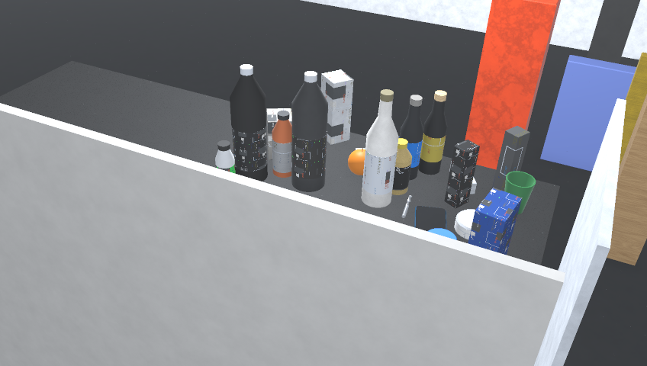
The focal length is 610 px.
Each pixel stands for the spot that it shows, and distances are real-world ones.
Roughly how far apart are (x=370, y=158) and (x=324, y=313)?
0.534 meters

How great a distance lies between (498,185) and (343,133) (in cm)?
46.3

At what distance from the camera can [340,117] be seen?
173.0 cm

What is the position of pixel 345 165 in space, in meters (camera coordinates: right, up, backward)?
(0.060, 0.047, -1.680)

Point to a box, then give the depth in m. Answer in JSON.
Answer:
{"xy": [495, 221], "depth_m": 1.246}

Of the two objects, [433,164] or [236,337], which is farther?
[433,164]

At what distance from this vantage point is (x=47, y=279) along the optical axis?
134.9cm

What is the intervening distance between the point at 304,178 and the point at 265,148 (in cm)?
12.8

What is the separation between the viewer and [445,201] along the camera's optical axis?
1555mm

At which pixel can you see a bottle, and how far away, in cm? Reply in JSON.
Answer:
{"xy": [380, 155], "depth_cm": 144.1}

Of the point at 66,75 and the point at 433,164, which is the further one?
the point at 66,75

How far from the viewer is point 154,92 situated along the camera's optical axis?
1998 millimetres

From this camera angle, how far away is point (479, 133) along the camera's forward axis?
273.4 cm

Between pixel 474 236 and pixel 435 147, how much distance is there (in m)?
0.376

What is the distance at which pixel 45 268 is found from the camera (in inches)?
52.25

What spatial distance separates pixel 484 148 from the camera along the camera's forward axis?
108.73 inches

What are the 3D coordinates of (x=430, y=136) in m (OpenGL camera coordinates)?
(0.279, 0.122, -1.592)

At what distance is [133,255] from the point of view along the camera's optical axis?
3.807 ft

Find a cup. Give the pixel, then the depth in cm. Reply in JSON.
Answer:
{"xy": [519, 186], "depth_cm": 146.8}

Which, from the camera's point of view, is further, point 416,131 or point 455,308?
point 416,131
